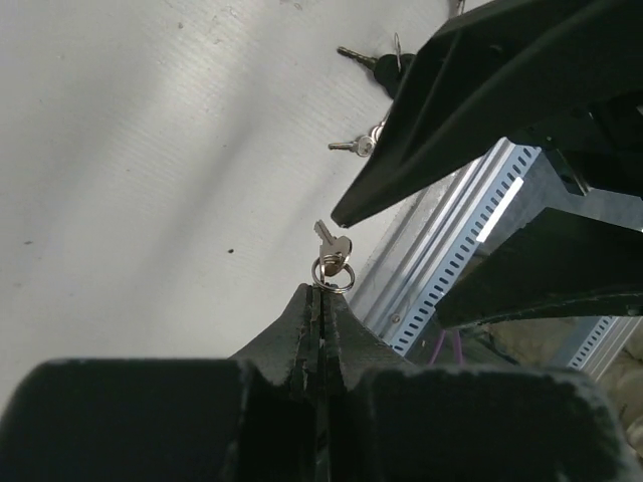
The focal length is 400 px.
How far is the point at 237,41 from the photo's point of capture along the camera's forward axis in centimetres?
29.8

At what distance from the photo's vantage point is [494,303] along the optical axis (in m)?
0.17

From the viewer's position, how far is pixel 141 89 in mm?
285

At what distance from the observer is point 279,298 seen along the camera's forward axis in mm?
389

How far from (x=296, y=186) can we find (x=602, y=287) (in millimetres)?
259

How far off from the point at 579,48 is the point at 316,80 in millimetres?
270

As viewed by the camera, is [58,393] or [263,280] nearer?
[58,393]

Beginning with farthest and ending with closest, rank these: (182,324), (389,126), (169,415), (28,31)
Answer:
(182,324), (28,31), (389,126), (169,415)

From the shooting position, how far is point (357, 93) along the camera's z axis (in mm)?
348

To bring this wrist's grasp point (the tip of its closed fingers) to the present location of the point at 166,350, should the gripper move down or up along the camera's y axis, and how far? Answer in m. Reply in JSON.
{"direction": "down", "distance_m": 0.080}

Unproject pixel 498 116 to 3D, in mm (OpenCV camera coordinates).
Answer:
(49, -35, 108)

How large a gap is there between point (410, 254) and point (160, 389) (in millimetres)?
420

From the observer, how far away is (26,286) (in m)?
0.30

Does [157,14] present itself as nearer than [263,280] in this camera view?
Yes

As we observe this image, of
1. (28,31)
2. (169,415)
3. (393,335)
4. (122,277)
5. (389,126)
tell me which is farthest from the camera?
(393,335)

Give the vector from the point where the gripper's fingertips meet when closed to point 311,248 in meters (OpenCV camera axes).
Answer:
(-0.010, -0.015, 0.234)

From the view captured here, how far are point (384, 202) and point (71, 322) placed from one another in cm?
30.1

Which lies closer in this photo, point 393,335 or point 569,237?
point 569,237

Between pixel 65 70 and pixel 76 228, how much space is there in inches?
4.41

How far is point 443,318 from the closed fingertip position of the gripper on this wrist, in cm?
6.8

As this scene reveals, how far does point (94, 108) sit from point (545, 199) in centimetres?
49.0

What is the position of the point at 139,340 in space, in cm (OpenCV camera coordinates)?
(-16.3, 8.5, 34.8)

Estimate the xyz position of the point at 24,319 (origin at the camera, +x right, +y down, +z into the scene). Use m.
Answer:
(-0.234, 0.059, 0.307)

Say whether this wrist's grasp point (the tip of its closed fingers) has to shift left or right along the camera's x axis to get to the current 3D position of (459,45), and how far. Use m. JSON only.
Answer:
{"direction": "right", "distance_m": 0.046}

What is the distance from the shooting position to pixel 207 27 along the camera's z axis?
0.29m

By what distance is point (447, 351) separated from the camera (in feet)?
1.70

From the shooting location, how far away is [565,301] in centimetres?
14.8
